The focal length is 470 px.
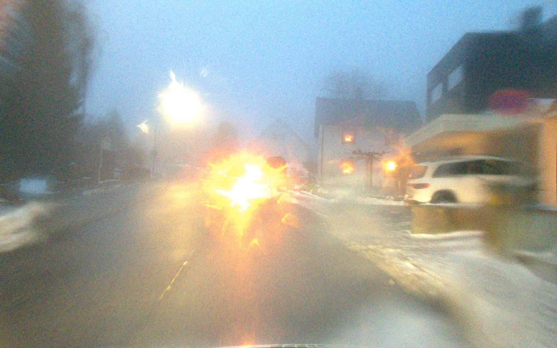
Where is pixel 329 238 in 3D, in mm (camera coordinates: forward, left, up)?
(10959, -1095, -1500)

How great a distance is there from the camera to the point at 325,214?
16479 millimetres

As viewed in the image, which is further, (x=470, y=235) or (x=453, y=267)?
(x=470, y=235)

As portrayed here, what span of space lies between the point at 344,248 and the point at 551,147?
647 centimetres

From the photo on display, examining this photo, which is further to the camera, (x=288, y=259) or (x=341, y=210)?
(x=341, y=210)

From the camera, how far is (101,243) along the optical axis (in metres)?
9.84

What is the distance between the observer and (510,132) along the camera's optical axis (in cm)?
1416

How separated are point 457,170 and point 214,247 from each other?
716 cm

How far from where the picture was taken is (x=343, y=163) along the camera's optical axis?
4240cm

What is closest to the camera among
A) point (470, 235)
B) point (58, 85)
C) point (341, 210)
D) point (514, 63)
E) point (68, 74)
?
point (470, 235)

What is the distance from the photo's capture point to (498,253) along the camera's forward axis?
811 cm

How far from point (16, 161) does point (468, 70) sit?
963 inches

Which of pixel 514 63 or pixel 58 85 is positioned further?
pixel 58 85

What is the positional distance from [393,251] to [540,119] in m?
6.05

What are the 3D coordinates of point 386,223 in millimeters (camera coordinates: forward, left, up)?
(14264, -3163, -1525)

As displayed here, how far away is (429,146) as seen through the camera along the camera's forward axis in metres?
18.6

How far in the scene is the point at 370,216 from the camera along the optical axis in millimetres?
16286

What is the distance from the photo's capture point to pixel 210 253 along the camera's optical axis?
8.86 m

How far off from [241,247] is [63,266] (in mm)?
3386

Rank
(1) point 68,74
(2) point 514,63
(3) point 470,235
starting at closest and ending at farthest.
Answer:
(3) point 470,235
(2) point 514,63
(1) point 68,74

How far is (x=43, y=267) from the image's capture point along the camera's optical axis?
302 inches

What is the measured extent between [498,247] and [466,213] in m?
3.59

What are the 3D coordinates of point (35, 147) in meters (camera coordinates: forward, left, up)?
(26.96, 14.24, 1.31)
